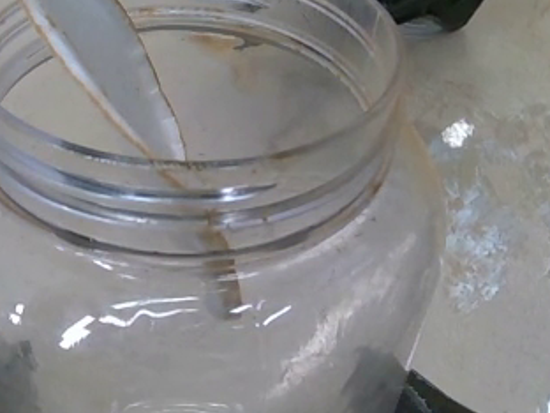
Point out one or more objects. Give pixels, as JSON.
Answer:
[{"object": "clear bottle", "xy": [177, 290]}]

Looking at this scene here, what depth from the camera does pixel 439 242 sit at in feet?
1.192

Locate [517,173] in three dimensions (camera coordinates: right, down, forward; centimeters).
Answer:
(12.8, -1.7, 37.5)

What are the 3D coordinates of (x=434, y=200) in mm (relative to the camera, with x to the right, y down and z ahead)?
(84, -3, 371)

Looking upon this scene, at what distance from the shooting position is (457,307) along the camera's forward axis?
0.354 m

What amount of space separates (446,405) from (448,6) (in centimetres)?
29.6

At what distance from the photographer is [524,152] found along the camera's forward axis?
0.379 meters

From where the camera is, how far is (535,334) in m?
0.346

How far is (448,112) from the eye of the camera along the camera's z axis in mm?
390

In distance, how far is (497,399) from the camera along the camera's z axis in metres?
0.337

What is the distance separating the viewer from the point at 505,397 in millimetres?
337

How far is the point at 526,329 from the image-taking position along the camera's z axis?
34.7 cm
